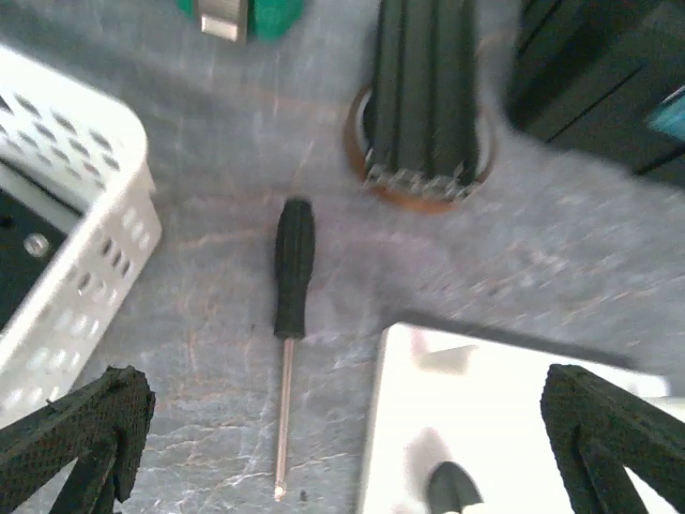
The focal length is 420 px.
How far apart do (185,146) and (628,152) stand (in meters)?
0.29

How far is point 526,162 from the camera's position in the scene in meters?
0.28

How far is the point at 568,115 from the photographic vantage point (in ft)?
0.87

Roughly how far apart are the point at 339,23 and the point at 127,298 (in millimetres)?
228

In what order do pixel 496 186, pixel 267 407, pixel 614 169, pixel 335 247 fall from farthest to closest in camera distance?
pixel 614 169 → pixel 496 186 → pixel 335 247 → pixel 267 407

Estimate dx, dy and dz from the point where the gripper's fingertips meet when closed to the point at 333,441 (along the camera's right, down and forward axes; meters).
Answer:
(-0.008, 0.056, 0.110)

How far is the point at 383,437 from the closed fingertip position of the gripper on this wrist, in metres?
0.11

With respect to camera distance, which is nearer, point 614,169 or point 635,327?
point 635,327

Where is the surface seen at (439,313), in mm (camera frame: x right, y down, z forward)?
(51, 29, 237)

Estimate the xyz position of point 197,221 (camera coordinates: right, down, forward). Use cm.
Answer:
(-8.3, -2.2, 22.9)

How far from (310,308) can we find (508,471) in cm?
12.8

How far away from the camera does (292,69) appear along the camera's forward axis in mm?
272

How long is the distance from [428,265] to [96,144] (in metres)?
0.17

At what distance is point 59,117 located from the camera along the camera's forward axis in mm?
161

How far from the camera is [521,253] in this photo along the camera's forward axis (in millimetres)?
259

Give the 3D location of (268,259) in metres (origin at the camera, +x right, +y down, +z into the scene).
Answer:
(-0.044, -0.001, 0.229)

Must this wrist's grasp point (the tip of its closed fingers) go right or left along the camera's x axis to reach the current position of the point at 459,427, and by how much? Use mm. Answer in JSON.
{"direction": "right", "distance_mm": 54}

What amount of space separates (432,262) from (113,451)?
0.632 feet

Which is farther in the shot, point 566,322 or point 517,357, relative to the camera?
point 566,322

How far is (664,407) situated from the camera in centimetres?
20.5

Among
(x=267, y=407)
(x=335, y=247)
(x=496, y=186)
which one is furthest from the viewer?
(x=496, y=186)

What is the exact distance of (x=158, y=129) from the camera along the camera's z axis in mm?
242

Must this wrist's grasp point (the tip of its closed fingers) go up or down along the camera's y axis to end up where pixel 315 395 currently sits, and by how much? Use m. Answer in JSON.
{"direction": "down", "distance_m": 0.034}

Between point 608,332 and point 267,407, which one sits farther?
point 608,332

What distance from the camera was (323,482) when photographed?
199mm

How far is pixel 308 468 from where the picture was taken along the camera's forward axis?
200mm

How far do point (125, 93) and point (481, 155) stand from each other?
215mm
